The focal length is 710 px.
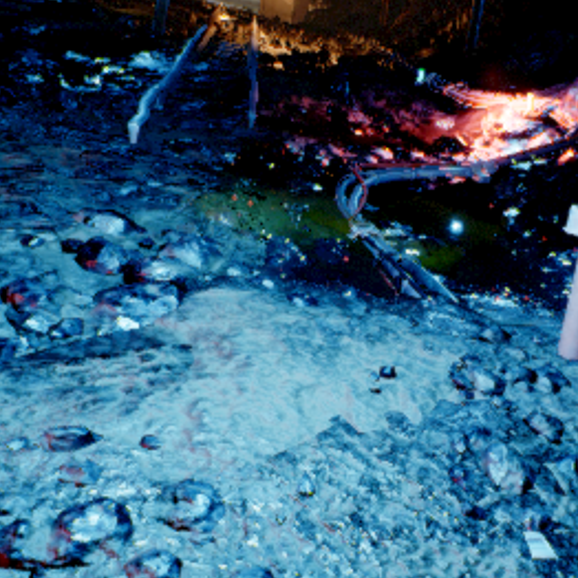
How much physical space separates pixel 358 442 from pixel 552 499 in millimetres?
591

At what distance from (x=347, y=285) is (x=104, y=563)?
222 centimetres

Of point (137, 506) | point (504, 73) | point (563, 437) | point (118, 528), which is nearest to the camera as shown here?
point (118, 528)

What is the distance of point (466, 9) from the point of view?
14742mm

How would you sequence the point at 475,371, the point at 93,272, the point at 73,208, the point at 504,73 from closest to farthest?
1. the point at 475,371
2. the point at 93,272
3. the point at 73,208
4. the point at 504,73

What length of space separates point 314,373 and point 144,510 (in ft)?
3.03

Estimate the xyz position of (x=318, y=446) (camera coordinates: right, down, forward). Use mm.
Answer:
(93, 469, 2019)

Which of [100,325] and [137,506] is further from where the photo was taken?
[100,325]

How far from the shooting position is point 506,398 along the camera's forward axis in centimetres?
248

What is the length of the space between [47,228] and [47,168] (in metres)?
1.00

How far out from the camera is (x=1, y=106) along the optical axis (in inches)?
211

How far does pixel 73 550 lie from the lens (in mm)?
1485

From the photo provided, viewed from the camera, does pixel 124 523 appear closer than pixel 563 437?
Yes

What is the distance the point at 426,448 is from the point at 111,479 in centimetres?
92

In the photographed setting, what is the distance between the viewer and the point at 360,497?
1.82m

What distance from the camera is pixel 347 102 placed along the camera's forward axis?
9206 millimetres

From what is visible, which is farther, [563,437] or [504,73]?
[504,73]

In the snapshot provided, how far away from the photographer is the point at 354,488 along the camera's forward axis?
1.85 m

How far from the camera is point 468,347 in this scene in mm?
2863

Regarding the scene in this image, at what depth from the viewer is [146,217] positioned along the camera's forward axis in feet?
12.9

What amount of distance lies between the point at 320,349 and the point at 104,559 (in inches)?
51.4

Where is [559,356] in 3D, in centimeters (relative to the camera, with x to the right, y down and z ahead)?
(117, 30, 292)

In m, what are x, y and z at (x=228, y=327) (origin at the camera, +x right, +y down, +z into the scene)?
(-0.22, 0.17, 2.74)
